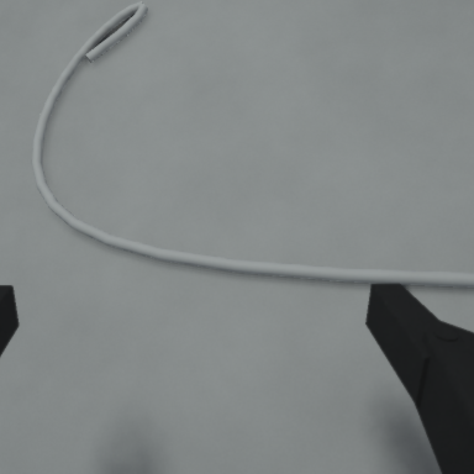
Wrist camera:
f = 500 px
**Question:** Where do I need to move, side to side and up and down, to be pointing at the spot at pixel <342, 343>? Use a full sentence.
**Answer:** Aligning the claw with the spot at pixel <342, 343> in the gripper frame takes 58 millimeters right and 44 millimeters down.

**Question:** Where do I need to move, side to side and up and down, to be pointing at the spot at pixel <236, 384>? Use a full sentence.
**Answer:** Aligning the claw with the spot at pixel <236, 384> in the gripper frame takes 18 millimeters right and 62 millimeters down.

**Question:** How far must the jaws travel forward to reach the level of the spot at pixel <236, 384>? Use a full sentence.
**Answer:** Counting only the direction the gripper points, the spot at pixel <236, 384> is ahead of the jaw tips by 47 millimeters.

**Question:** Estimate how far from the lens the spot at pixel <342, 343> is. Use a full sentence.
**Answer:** The estimated depth of the spot at pixel <342, 343> from the camera is 194 millimeters.

